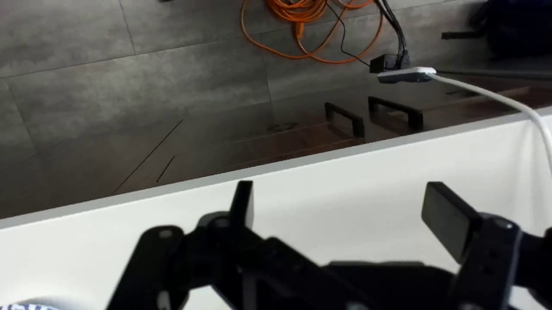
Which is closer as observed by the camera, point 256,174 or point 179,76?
point 256,174

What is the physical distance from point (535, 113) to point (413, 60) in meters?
0.919

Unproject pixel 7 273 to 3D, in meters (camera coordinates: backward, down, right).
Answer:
(-0.432, 0.160, -0.369)

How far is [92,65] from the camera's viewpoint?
1.150 m

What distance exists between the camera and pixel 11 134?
1.186 meters

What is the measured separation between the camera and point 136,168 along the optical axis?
23.20 inches

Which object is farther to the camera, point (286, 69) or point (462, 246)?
point (286, 69)

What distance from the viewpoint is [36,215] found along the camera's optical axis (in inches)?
16.99

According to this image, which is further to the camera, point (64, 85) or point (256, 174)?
point (64, 85)

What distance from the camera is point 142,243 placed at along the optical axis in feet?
0.336

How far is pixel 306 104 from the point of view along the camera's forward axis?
0.965m

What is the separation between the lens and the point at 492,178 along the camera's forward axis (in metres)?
0.472

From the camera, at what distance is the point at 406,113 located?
616 millimetres

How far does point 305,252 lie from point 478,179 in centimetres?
27.9

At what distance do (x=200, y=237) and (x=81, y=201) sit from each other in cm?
42.4

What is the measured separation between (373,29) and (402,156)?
36.68 inches

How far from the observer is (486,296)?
0.073 metres

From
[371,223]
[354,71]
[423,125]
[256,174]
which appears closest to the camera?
[256,174]

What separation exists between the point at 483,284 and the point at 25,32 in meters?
1.456

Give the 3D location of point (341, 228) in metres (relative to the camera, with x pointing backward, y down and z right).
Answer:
(-0.469, 0.108, 0.094)

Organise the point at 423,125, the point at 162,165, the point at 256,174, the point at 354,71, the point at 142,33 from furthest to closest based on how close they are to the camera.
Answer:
the point at 354,71
the point at 142,33
the point at 162,165
the point at 423,125
the point at 256,174

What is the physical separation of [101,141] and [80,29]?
16.60 inches

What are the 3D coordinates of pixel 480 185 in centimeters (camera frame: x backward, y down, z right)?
(-47.3, 4.4, 30.2)
